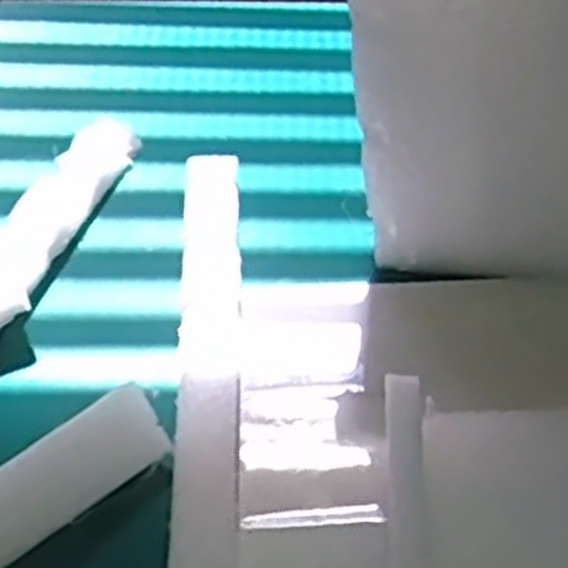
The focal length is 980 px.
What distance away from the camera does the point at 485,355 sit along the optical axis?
51.3 cm

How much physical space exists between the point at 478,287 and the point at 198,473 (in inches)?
6.72

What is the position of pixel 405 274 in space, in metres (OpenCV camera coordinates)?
(0.066, -0.005, 0.526)

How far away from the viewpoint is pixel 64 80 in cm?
65.3

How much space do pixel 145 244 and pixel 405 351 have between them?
0.504 feet

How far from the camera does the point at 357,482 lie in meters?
0.42

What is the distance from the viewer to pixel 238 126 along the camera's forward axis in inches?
24.18

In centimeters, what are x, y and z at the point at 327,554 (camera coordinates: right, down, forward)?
(1.8, 10.7, 40.0)

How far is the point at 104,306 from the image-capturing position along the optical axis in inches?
20.90

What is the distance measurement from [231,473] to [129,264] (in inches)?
5.79

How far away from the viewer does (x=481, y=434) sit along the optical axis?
430 mm

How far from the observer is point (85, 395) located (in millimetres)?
493

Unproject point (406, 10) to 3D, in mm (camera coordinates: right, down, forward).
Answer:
(51, -113, 396)

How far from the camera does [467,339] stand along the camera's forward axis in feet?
1.68

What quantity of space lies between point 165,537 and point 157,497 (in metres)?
0.02

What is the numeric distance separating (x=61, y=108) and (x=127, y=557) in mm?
309

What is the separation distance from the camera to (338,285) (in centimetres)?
53.1
